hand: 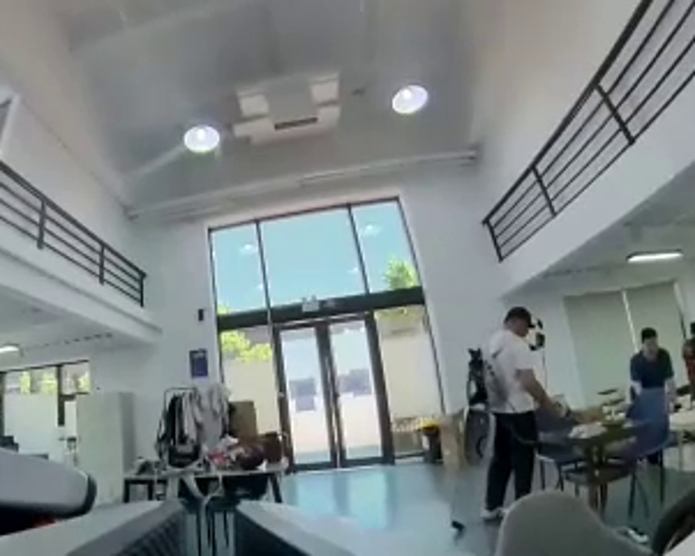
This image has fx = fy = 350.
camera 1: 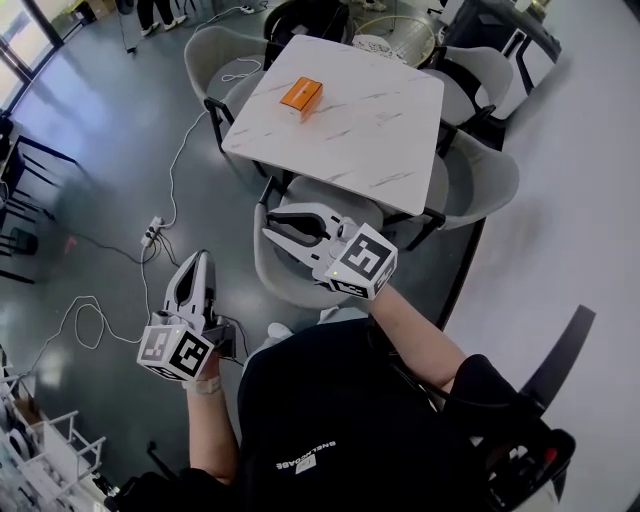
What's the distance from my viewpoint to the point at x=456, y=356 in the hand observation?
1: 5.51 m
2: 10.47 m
1
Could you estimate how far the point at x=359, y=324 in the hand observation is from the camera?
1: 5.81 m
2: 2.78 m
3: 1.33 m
1
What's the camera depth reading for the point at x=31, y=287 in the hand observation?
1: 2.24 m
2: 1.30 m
1
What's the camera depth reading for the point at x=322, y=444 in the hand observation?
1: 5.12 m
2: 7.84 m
1
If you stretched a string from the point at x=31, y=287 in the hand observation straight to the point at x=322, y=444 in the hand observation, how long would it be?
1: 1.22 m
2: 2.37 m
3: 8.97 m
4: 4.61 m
4
